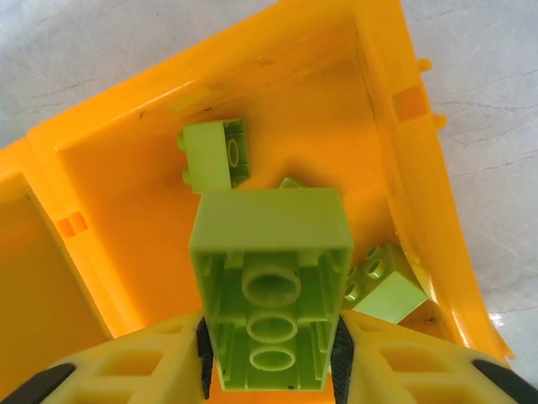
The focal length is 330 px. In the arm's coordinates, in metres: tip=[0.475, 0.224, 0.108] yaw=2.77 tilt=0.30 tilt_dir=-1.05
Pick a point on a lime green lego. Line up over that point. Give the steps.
Lime green lego: pixel (271, 250)
Going straight down, the gripper lands at: (270, 327)
Error right in the picture ≈ 0.004 m
Error up in the picture ≈ 0.031 m
Picture right, in the arm's axes = (cos(yaw), sin(yaw)) = (cos(2.77), sin(2.77)) = (-0.932, 0.363)
Picture up, in the arm's axes = (-sin(yaw), cos(yaw)) = (-0.363, -0.932)
Move = error right × picture right + error up × picture up = 0.004 × (-0.932, 0.363) + 0.031 × (-0.363, -0.932) = (-0.015, -0.027) m
Goal = tip + move = (0.475, 0.224) + (-0.015, -0.027) = (0.460, 0.197) m
Length of the move = √((-0.015)² + (-0.027)²) = 0.031 m
Lined up already (within 0.02 m)? 0.031 ≥ 0.02, so no
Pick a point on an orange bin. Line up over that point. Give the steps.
Orange bin: pixel (320, 75)
Going straight down, the gripper lands at: (270, 327)
Error right in the picture ≈ 0.005 m
Error up in the picture ≈ 0.074 m
Picture right, in the arm's axes = (cos(yaw), sin(yaw)) = (cos(2.77), sin(2.77)) = (-0.932, 0.363)
Picture up, in the arm's axes = (-sin(yaw), cos(yaw)) = (-0.363, -0.932)
Move = error right × picture right + error up × picture up = 0.005 × (-0.932, 0.363) + 0.074 × (-0.363, -0.932) = (-0.032, -0.067) m
Goal = tip + move = (0.475, 0.224) + (-0.032, -0.067) = (0.443, 0.157) m
Length of the move = √((-0.032)² + (-0.067)²) = 0.074 m
Lined up already (within 0.02 m)? 0.074 ≥ 0.02, so no
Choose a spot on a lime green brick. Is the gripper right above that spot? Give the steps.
Lime green brick: pixel (383, 289)
Going straight down, the gripper lands at: (270, 327)
Error right in the picture ≈ 0.037 m
Error up in the picture ≈ -0.017 m (as if seen from straight overhead; perspective puts the point's pixel above the landing spot)
Picture right, in the arm's axes = (cos(yaw), sin(yaw)) = (cos(2.77), sin(2.77)) = (-0.932, 0.363)
Picture up, in the arm's axes = (-sin(yaw), cos(yaw)) = (-0.363, -0.932)
Move = error right × picture right + error up × picture up = 0.037 × (-0.932, 0.363) + (-0.017) × (-0.363, -0.932) = (-0.028, 0.029) m
Goal = tip + move = (0.475, 0.224) + (-0.028, 0.029) = (0.447, 0.253) m
Length of the move = √((-0.028)² + 0.029²) = 0.040 m
Lined up (within 0.02 m)? 0.040 ≥ 0.02, so no
